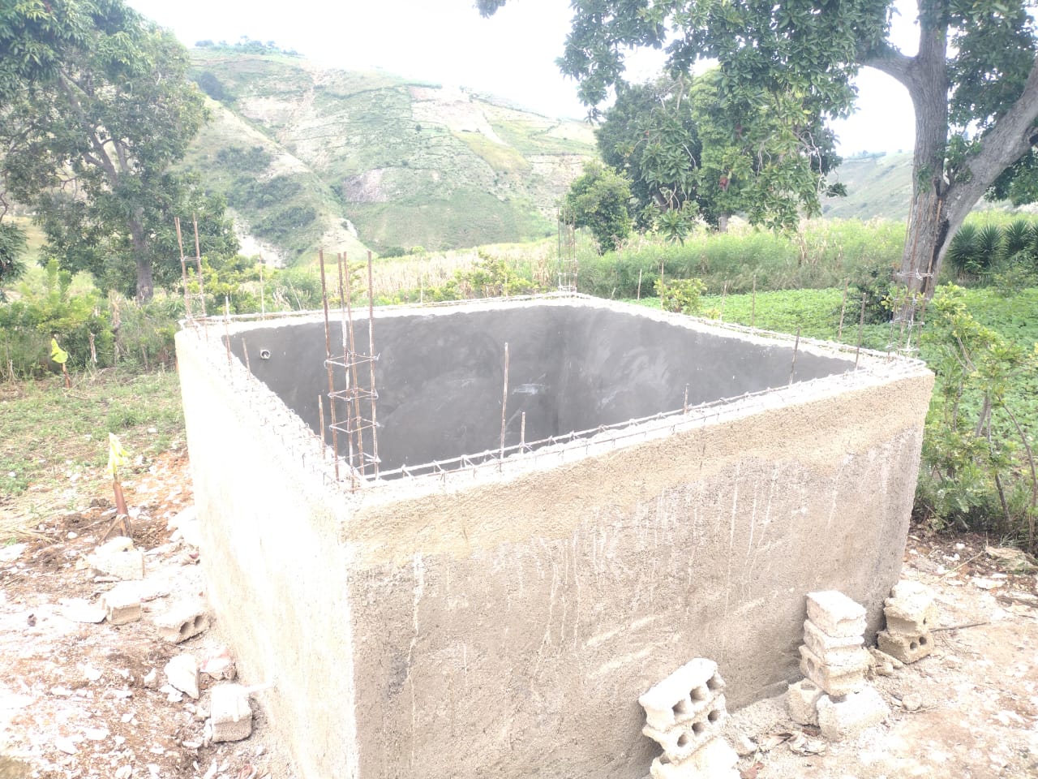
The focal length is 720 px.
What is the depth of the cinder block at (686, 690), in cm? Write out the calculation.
Edges: (646, 720), (718, 668)
Actual size: about 33.6 cm
Apparent size = sqrt((718 - 646)^2 + (720 - 668)^2) = 89 px
Depth = focal length * actual size / apparent size = 720 * 33.6 / 89 = 271.8 cm
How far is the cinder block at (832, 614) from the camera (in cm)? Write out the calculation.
Edges: (806, 613), (866, 613)
Actual size: about 26.3 cm
Apparent size = 866 - 806 = 60 px
Depth = focal length * actual size / apparent size = 720 * 26.3 / 60 = 315.6 cm
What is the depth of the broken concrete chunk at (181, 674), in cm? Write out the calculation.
Edges: (190, 654), (190, 697)
Actual size: about 20.3 cm
Apparent size = 697 - 654 = 43 px
Depth = focal length * actual size / apparent size = 720 * 20.3 / 43 = 339.9 cm
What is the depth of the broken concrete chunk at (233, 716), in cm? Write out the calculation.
Edges: (230, 683), (230, 741)
Actual size: about 24.2 cm
Apparent size = 741 - 683 = 58 px
Depth = focal length * actual size / apparent size = 720 * 24.2 / 58 = 300.4 cm
